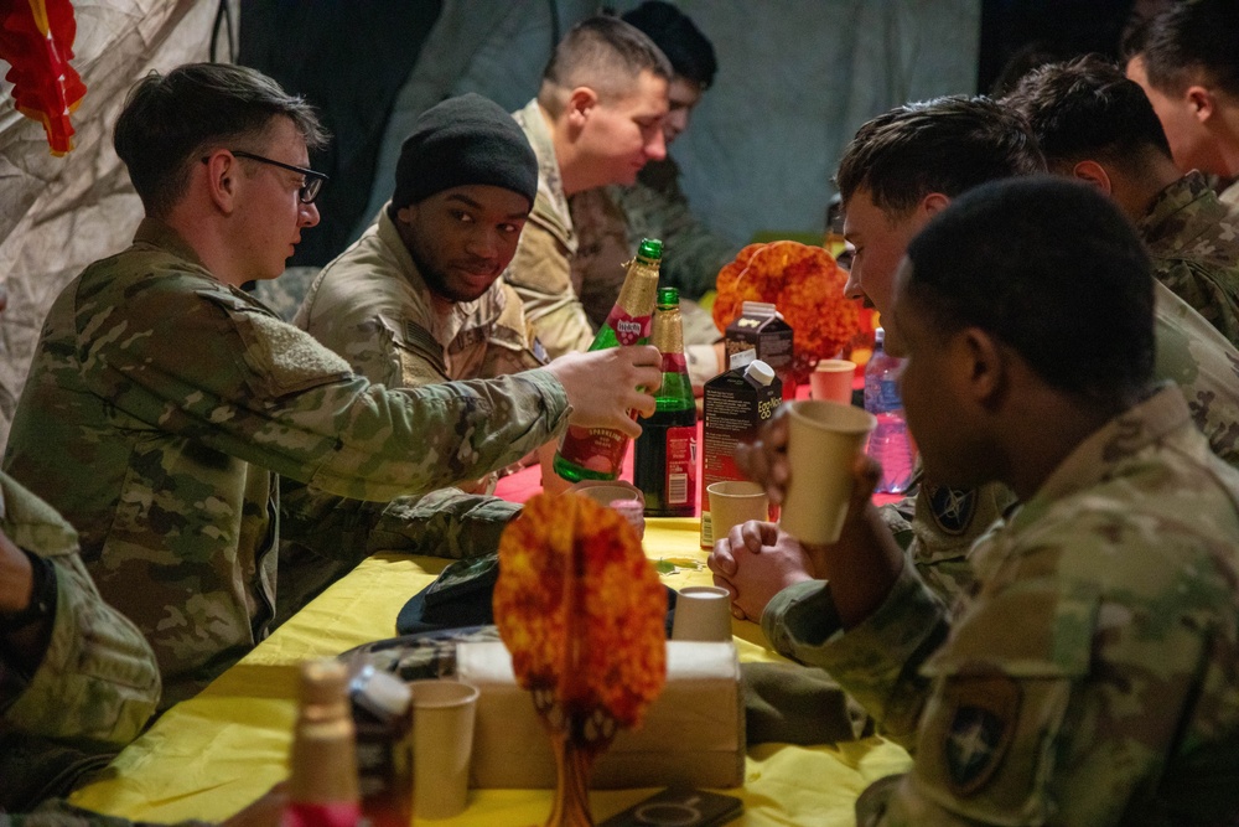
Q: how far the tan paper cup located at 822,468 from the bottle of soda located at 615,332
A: 72 centimeters
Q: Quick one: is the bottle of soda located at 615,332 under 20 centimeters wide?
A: yes
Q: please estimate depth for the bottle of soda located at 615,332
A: 215 centimeters
